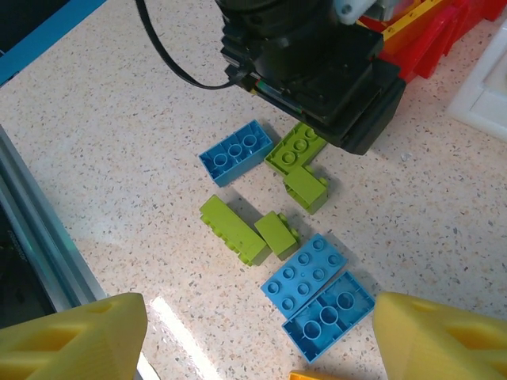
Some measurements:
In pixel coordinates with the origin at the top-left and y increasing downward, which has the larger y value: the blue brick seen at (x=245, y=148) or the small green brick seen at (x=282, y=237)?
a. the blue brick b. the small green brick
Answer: b
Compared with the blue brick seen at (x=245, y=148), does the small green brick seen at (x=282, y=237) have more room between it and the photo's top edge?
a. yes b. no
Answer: a
